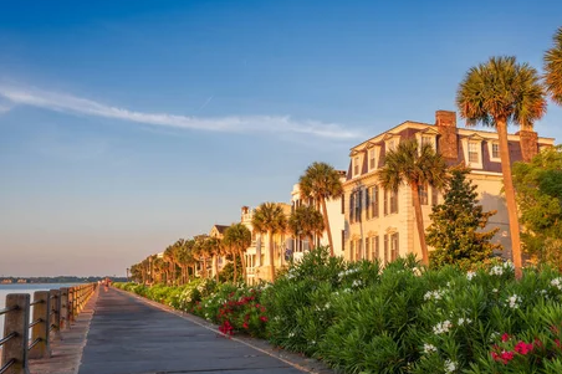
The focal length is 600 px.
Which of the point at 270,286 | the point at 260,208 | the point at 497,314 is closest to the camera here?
the point at 497,314

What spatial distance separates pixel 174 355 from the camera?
37.1 ft

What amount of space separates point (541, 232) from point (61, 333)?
1457 inches

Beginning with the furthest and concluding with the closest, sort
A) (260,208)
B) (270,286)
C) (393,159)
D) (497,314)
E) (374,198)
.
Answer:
(260,208)
(374,198)
(393,159)
(270,286)
(497,314)

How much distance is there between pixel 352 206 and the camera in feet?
181

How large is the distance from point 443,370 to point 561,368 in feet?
5.76

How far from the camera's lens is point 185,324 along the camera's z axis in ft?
67.0

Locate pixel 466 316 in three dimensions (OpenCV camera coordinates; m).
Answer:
(2.12, 1.48, 6.77)

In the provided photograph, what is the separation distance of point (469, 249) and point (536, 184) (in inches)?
337

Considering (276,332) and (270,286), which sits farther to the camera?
(270,286)

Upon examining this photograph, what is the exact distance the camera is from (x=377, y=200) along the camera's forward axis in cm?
5038

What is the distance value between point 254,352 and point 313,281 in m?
1.94

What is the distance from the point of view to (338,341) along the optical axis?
29.7 ft

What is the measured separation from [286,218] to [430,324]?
60997 millimetres

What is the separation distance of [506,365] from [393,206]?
4272cm

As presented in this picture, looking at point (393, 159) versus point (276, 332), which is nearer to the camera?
point (276, 332)

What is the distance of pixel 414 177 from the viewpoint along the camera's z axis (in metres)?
40.3

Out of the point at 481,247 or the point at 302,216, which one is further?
the point at 302,216

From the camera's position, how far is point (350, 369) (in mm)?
8499

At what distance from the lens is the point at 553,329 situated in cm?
552

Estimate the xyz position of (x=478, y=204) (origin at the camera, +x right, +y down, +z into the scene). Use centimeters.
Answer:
(1544, 136, 4666)

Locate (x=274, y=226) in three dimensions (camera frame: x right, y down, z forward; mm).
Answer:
(-754, 4484, 67954)

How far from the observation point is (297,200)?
68.9 meters
